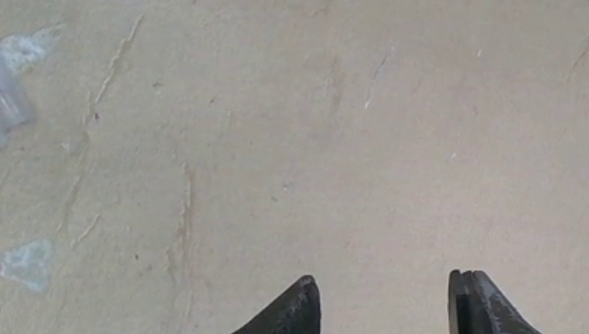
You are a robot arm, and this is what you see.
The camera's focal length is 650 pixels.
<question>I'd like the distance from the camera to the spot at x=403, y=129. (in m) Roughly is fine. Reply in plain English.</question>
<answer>Relative to the camera, the spot at x=403, y=129 sits at a depth of 0.31 m.</answer>
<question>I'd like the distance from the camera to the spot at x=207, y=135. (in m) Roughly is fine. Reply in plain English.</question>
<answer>Relative to the camera, the spot at x=207, y=135 sits at a depth of 0.27 m.</answer>
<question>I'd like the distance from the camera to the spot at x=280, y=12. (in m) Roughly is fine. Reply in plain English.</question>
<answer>Relative to the camera, the spot at x=280, y=12 sits at a depth of 0.28 m.</answer>
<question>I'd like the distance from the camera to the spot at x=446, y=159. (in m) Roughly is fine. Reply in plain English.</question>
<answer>Relative to the camera, the spot at x=446, y=159 sits at a depth of 0.32 m.</answer>
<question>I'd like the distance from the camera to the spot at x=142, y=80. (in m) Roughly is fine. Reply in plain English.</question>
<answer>Relative to the camera, the spot at x=142, y=80 sits at a depth of 0.25 m.</answer>
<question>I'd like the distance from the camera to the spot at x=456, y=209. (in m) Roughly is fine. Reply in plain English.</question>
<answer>Relative to the camera, the spot at x=456, y=209 sits at a depth of 0.32 m.</answer>
